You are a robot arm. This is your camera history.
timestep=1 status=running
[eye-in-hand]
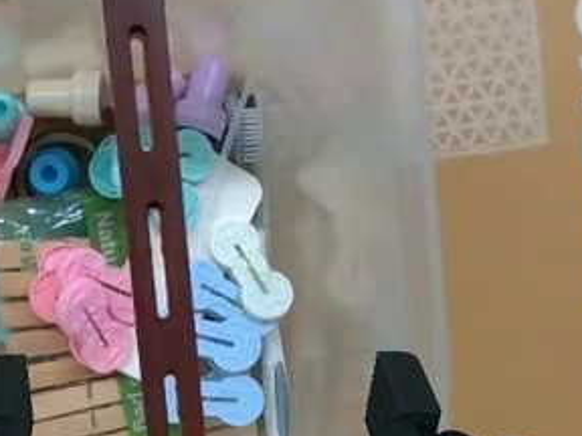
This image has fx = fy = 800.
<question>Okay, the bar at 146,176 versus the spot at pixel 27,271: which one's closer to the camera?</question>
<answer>The bar at 146,176 is nearer.</answer>
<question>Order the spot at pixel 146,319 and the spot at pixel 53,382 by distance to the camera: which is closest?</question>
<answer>The closer one is the spot at pixel 146,319.</answer>
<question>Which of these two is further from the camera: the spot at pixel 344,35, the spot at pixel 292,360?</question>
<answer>That would be the spot at pixel 292,360.</answer>
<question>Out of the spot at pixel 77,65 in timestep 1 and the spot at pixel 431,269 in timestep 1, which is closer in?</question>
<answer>It looks like the spot at pixel 431,269 in timestep 1 is nearer.</answer>
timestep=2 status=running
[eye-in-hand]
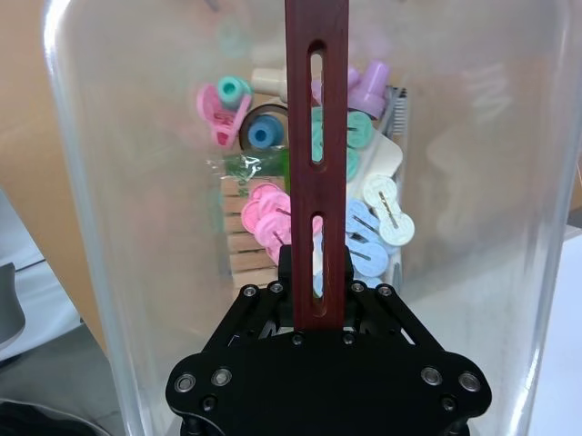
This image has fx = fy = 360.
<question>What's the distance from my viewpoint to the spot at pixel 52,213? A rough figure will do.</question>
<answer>About 381 mm from the camera.</answer>
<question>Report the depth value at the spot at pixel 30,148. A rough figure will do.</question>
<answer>The depth is 365 mm.</answer>
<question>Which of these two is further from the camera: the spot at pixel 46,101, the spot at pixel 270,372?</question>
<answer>I think the spot at pixel 46,101.</answer>
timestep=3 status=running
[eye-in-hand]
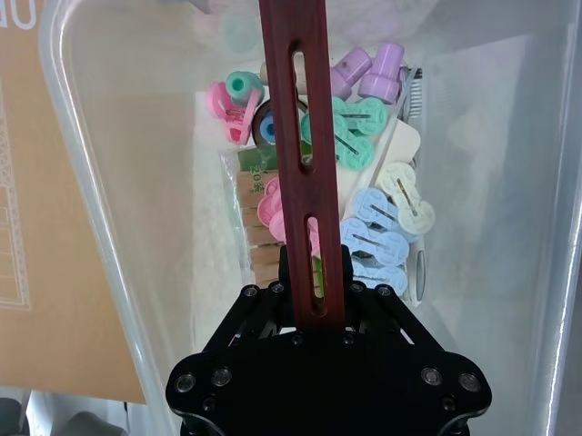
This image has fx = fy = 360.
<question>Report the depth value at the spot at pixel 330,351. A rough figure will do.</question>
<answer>Roughly 117 mm.</answer>
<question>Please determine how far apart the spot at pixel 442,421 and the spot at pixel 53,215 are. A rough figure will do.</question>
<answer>Looks like 489 mm.</answer>
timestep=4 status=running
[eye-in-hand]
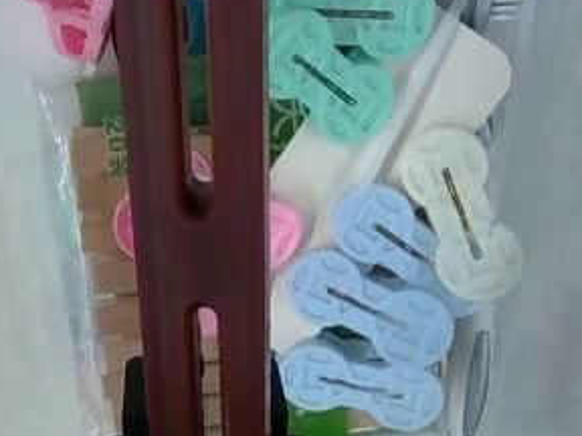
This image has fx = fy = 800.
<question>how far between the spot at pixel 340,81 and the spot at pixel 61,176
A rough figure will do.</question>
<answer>That's roughly 97 mm.</answer>
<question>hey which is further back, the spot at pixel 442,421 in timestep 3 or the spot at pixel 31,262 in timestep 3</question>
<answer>I'd go with the spot at pixel 31,262 in timestep 3.</answer>
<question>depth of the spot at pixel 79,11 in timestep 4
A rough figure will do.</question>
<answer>Its depth is about 246 mm.</answer>
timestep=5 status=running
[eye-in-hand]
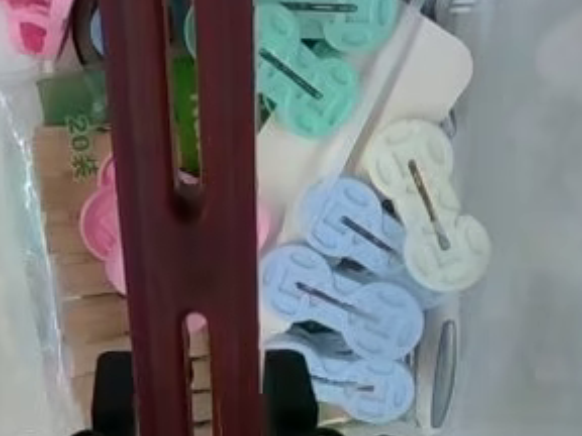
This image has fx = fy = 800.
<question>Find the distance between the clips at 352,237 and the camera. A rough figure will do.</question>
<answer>I'd estimate 262 mm.</answer>
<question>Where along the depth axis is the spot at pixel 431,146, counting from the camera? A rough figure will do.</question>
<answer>Around 259 mm.</answer>
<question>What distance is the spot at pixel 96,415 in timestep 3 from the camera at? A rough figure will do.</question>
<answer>It's 592 mm away.</answer>
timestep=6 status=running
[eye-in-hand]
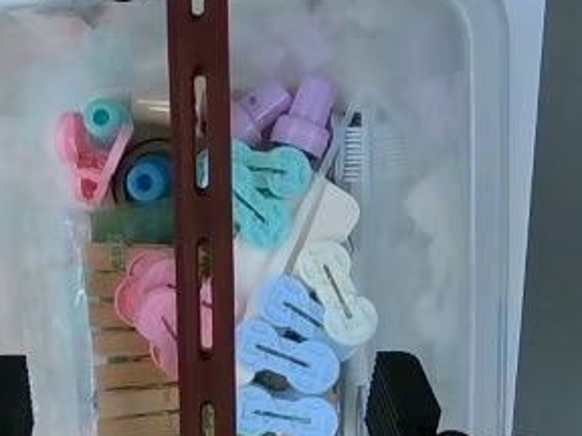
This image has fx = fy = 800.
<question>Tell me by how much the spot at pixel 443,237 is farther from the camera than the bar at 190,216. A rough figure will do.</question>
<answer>Approximately 183 mm.</answer>
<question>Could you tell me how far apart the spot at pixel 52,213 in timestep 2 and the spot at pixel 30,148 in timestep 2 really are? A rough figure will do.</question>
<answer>Looks like 70 mm.</answer>
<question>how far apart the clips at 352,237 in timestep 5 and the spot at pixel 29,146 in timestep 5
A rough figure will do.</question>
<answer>The distance is about 111 mm.</answer>
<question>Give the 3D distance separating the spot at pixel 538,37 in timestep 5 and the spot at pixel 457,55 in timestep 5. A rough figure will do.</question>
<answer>I'd say 30 mm.</answer>
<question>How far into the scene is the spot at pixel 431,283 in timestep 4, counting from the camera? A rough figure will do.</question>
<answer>About 267 mm.</answer>
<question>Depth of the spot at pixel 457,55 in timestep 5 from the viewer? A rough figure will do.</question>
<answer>Roughly 257 mm.</answer>
